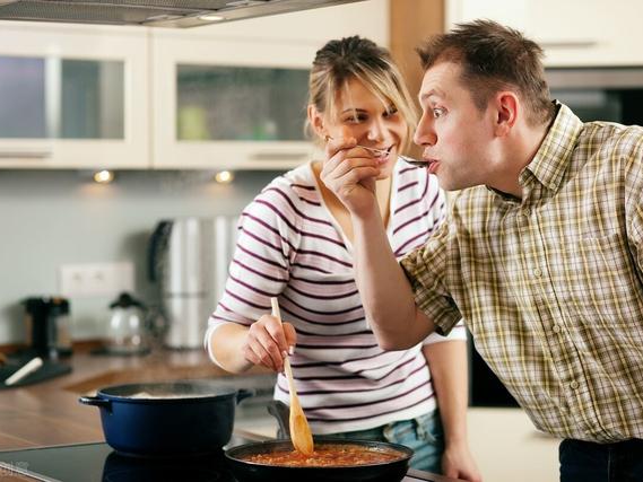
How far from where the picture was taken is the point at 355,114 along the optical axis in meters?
2.13

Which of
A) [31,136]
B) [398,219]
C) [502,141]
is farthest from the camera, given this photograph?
[31,136]

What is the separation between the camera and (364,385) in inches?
88.2

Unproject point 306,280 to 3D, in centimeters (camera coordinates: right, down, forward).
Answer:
(-3, 7, 219)

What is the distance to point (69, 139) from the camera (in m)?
3.48

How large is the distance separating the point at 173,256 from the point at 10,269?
0.49 m

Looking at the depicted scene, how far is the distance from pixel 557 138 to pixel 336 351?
59cm

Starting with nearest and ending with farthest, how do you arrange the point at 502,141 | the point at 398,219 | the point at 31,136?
the point at 502,141 < the point at 398,219 < the point at 31,136

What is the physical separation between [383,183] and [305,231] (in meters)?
0.22

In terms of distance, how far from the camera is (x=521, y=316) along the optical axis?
1988 millimetres

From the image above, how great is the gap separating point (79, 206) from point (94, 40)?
1.97ft

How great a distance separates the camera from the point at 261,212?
2.18 meters

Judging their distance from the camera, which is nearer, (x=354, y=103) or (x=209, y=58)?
(x=354, y=103)

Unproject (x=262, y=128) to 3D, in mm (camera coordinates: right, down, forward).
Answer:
(-179, -344, 3743)

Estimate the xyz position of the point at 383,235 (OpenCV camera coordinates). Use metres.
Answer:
(0.10, -0.01, 2.01)

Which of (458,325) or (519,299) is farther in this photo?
(458,325)

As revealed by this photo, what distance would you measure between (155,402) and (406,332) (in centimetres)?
45

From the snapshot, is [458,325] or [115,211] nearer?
[458,325]

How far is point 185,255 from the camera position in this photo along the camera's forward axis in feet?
12.4

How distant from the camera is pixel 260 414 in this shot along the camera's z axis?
3.53 meters

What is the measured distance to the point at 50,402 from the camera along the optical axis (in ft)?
8.87

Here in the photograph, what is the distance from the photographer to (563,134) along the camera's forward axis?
1.90m

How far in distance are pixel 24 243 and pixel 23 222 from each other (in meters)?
0.06
